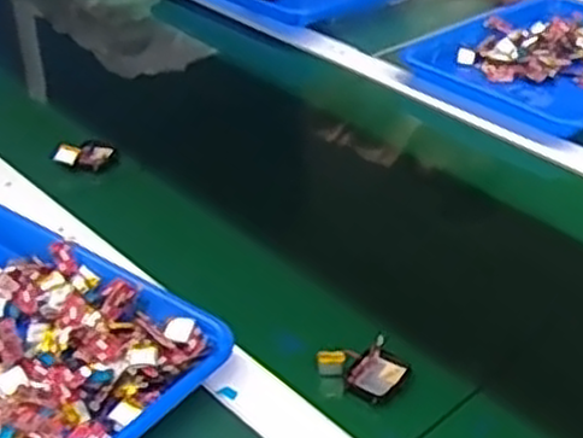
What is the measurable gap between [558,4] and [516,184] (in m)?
0.369

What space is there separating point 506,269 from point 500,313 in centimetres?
9.1

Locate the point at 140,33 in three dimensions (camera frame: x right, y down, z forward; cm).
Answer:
(-23.9, -29.5, 140.6)

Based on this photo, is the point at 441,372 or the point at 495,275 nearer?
the point at 441,372

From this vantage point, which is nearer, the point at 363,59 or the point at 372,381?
the point at 372,381

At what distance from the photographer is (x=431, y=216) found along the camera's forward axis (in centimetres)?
177.5

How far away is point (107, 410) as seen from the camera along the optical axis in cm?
57.6

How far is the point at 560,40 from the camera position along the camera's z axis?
0.991 meters

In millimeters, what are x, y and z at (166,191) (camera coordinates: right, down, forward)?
(-124, -28, 888)

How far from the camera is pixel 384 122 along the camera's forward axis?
52.25 inches

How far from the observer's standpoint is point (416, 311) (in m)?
1.809

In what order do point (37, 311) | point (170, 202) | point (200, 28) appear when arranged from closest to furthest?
1. point (37, 311)
2. point (170, 202)
3. point (200, 28)

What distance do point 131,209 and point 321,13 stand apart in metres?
0.369

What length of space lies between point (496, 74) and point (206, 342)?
523mm

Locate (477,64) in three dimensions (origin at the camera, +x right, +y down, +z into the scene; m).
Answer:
(0.212, -0.175, 0.980)

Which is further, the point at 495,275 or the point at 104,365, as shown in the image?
the point at 495,275

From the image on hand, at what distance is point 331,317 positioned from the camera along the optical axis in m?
1.131

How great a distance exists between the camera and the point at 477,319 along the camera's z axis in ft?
5.755

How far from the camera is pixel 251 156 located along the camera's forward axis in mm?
1858

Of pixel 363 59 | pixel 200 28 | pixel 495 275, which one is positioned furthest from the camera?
pixel 495 275

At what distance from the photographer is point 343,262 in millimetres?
1897

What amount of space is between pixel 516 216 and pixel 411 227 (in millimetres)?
229

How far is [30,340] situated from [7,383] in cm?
4.2
